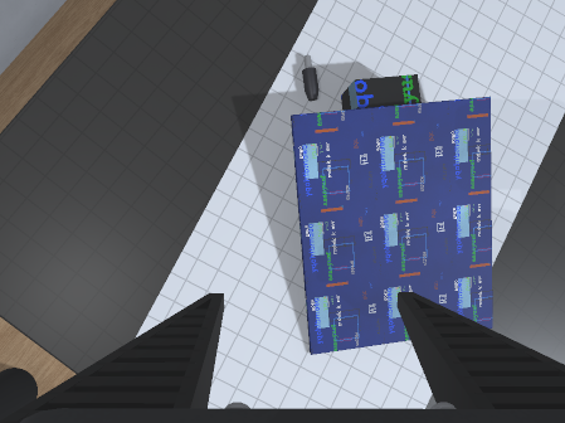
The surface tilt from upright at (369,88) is 90 degrees.
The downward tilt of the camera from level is 81 degrees.
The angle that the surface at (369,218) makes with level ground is 13 degrees.
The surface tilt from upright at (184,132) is 90 degrees.
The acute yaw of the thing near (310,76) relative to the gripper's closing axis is 83 degrees.
